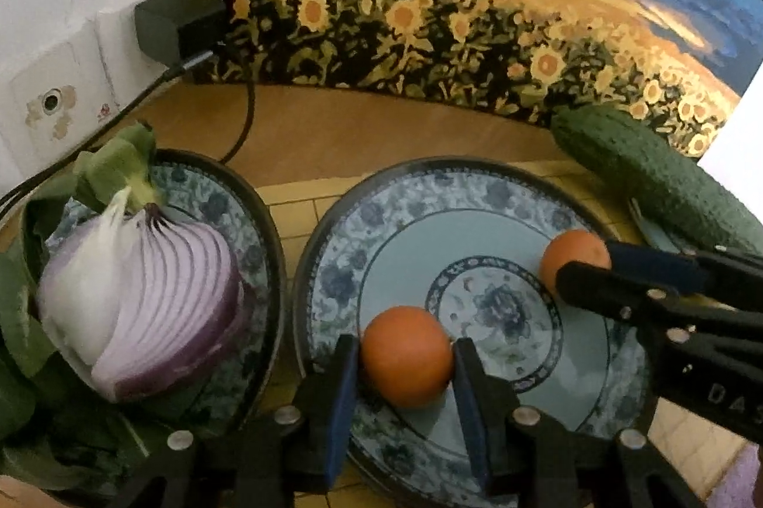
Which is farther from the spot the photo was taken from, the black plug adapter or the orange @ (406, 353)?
black plug adapter
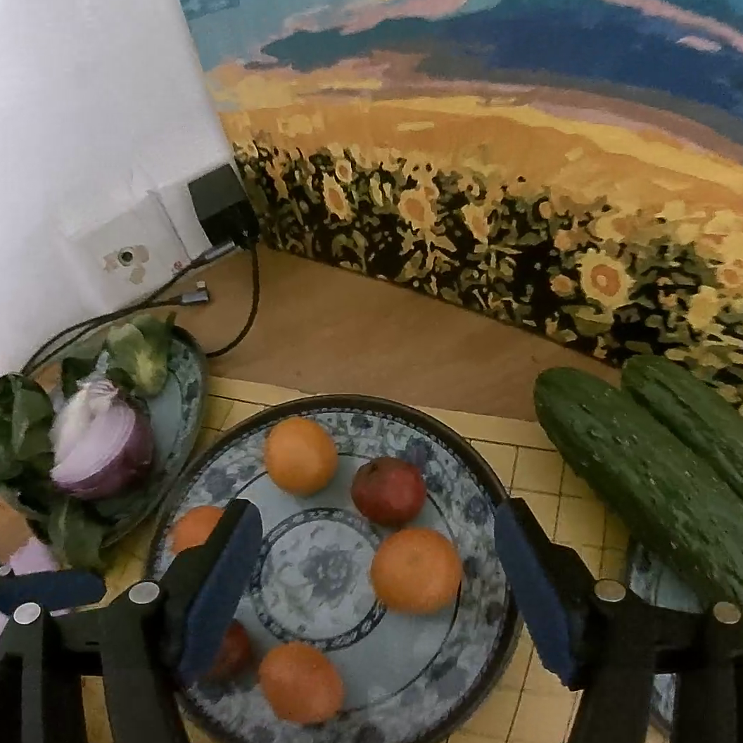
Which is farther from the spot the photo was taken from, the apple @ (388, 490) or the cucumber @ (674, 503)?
apple
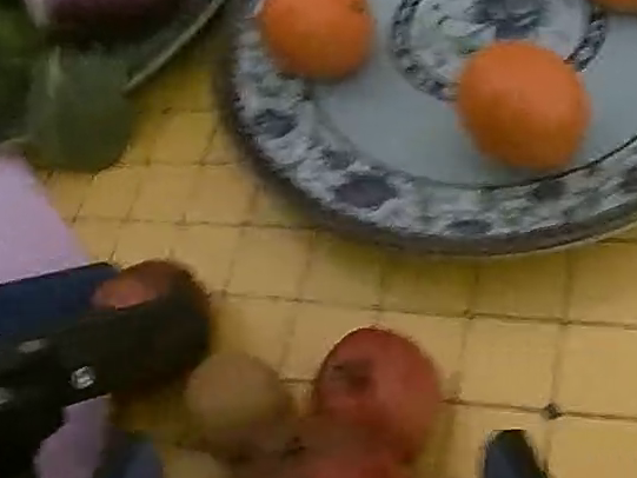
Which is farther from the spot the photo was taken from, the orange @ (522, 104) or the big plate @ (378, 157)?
big plate
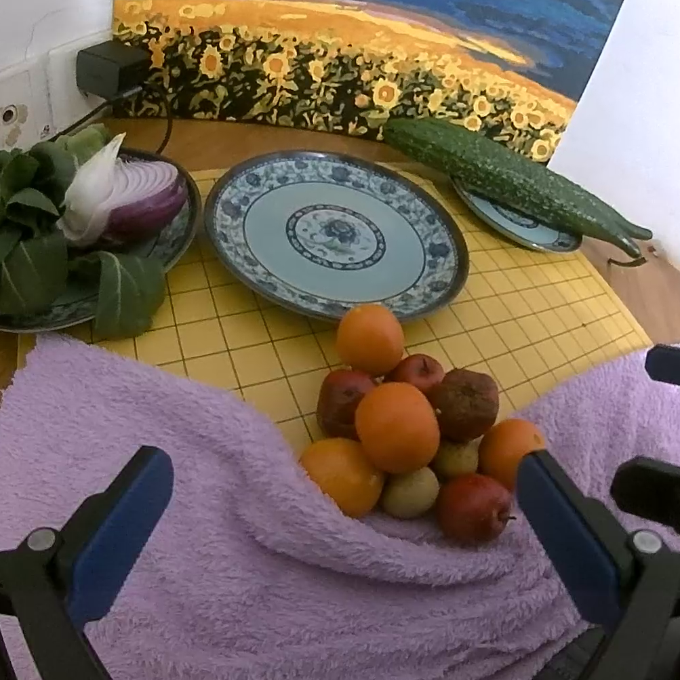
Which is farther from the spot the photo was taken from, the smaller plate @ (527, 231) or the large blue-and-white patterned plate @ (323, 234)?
smaller plate
